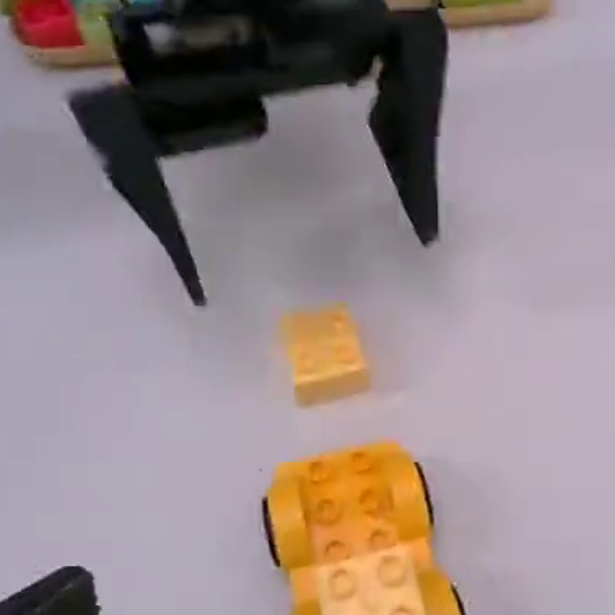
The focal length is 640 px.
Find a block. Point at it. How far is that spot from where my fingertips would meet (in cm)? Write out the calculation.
Where the fingertips would meet: pixel (405, 599), depth ≈ 9.5 cm
Block: pixel (321, 337), depth ≈ 27.9 cm
Forward = object depth − fingertip depth = 27.9 − 9.5 = 18.4 cm
Right of the fingertips ≈ -3.5 cm
Down from the fingertips ≈ -4.7 cm
Straight-line distance = √(forward² + right² + down²) = √(18.4² + (-3.5)² + (-4.7)²) = 19.3 cm
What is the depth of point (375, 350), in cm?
30.0
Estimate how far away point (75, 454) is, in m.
0.269
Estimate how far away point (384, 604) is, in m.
0.202
